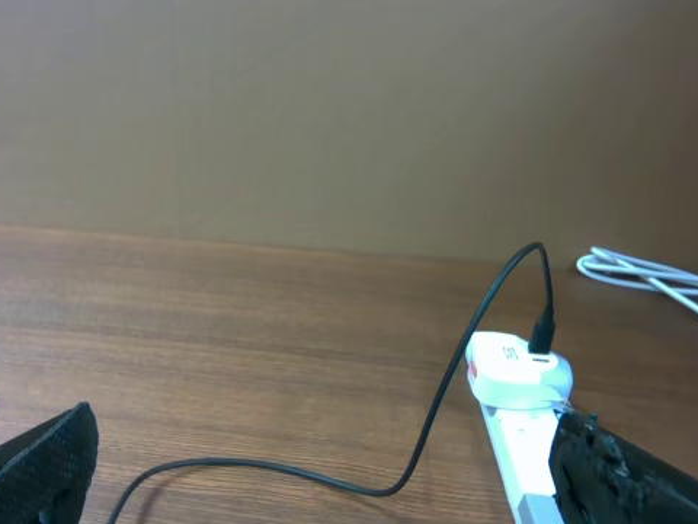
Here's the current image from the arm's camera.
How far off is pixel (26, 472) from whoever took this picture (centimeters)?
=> 7.0 cm.
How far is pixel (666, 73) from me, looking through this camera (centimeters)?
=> 55.7 cm.
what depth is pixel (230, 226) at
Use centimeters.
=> 63.9 cm.
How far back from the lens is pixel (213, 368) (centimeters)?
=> 40.0 cm.
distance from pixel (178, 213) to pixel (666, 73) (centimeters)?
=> 62.1 cm.
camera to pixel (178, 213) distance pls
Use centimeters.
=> 63.0 cm.
